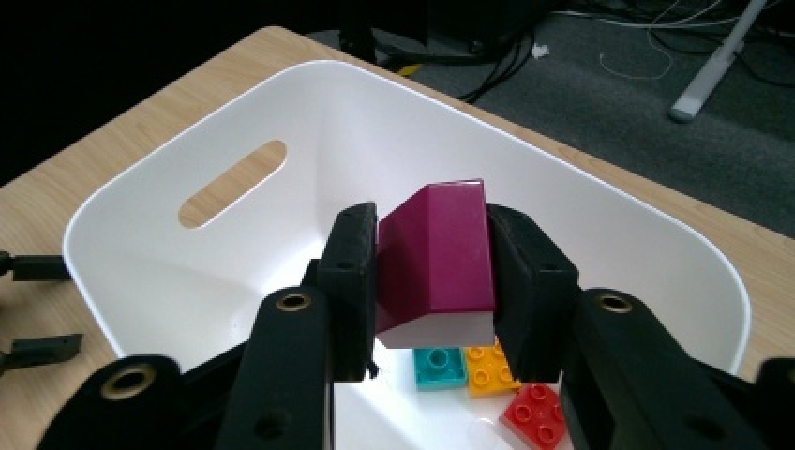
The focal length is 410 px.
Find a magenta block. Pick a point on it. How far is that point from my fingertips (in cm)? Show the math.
Where the fingertips would meet: at (428, 248), depth ≈ 11.2 cm
Magenta block: at (437, 254), depth ≈ 9.0 cm
Forward = object depth - fingertip depth = 9.0 - 11.2 = -2.2 cm
Right of the fingertips ≈ 0.0 cm
Down from the fingertips ≈ 0.0 cm
Total distance = √(forward² + right² + down²) = √((-2.2)² + 0.0² + 0.0²) = 2.2 cm
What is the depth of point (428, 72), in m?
1.56
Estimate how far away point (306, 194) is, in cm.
31.8
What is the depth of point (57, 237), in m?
0.39
